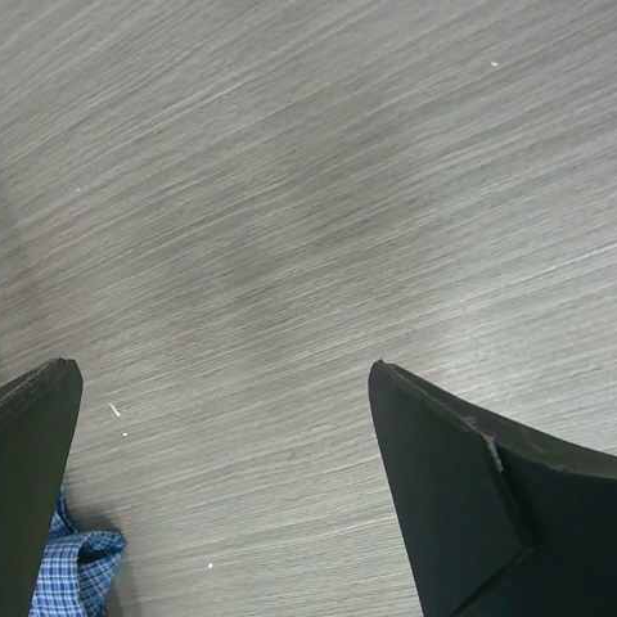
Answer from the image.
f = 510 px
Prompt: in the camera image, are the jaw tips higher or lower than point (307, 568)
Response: Higher.

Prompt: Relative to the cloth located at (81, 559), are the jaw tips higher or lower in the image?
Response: Higher.

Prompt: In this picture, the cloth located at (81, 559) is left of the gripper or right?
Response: Left.

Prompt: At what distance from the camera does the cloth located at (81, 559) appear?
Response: 33.9 centimetres.

